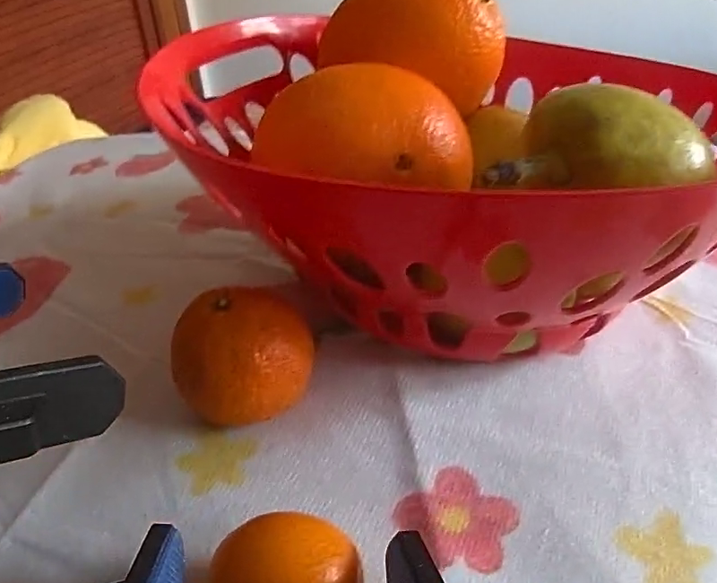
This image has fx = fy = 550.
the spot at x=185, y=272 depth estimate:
0.256 m
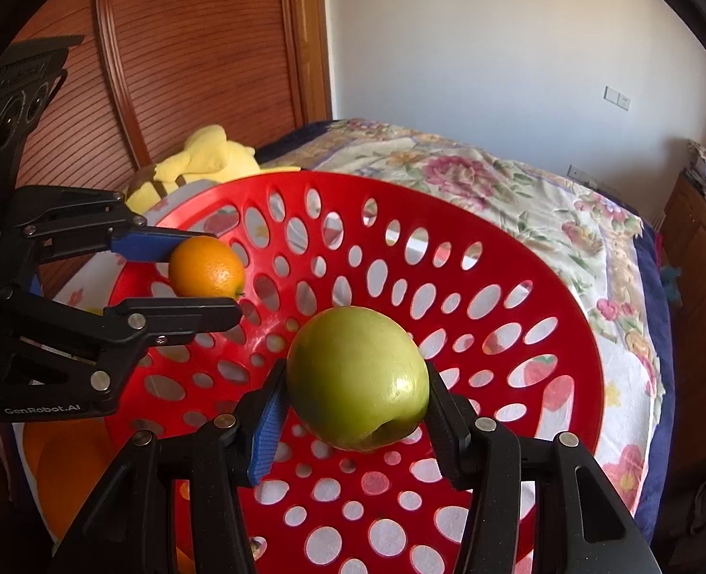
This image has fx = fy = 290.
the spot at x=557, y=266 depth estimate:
0.626 m
